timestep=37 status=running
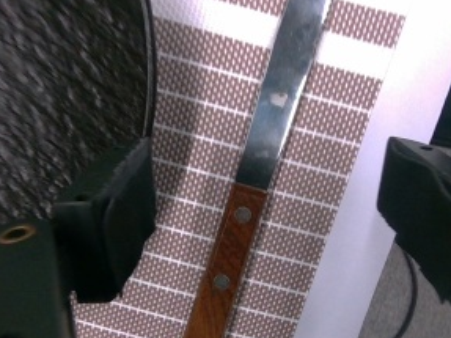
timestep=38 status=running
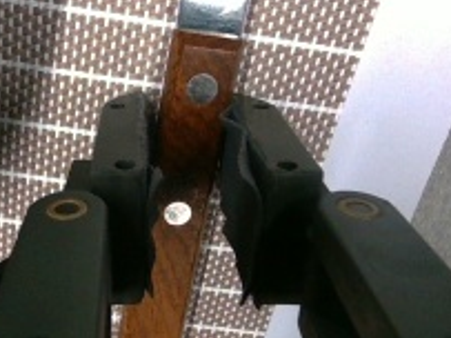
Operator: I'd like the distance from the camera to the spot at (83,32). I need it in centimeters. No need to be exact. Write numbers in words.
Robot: Nine centimetres.
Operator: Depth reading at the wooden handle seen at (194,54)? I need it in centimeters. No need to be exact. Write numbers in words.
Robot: Nine centimetres.
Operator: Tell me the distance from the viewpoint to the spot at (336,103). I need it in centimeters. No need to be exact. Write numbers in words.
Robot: Eleven centimetres.
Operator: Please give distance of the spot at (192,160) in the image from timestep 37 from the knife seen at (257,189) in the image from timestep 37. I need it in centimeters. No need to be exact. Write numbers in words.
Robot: Three centimetres.
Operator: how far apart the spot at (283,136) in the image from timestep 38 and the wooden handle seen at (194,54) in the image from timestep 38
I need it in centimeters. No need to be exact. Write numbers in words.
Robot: Two centimetres.
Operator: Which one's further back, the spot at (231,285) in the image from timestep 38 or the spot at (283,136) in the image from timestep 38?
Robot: The spot at (231,285) in the image from timestep 38.
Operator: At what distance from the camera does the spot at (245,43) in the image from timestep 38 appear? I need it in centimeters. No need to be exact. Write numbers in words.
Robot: Ten centimetres.
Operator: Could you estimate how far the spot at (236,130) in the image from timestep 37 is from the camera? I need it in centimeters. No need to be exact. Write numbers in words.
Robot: Thirteen centimetres.
